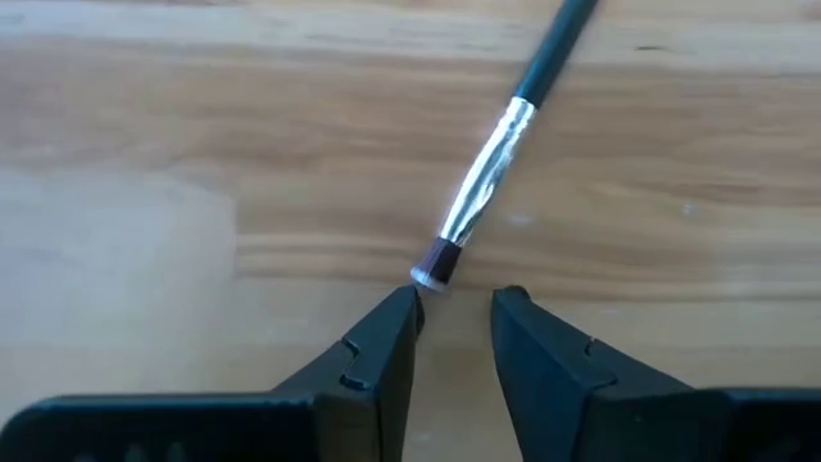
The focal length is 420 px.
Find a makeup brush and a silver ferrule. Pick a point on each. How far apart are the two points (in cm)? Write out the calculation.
Makeup brush: pixel (431, 273), depth ≈ 10.0 cm
Silver ferrule: pixel (497, 154), depth ≈ 10.1 cm
Gap in the image plane ≈ 3.3 cm
Depth gap = 10.1 - 10.0 = 0.1 cm
Distance = √(gap in the image plane² + depth gap²) = √(3.3² + 0.1²) = 3.3 cm
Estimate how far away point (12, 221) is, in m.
0.099
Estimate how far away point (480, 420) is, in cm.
10.3
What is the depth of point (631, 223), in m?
0.103
